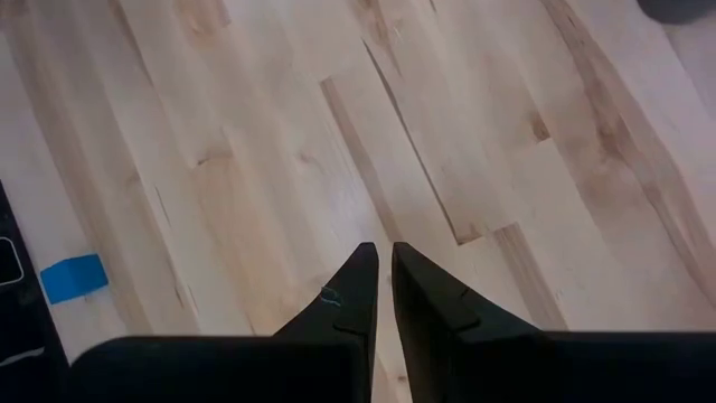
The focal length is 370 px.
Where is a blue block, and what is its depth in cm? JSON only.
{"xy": [73, 278], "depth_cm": 29.5}
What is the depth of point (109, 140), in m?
0.319
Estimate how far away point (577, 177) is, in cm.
24.3
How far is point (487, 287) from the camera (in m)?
0.256
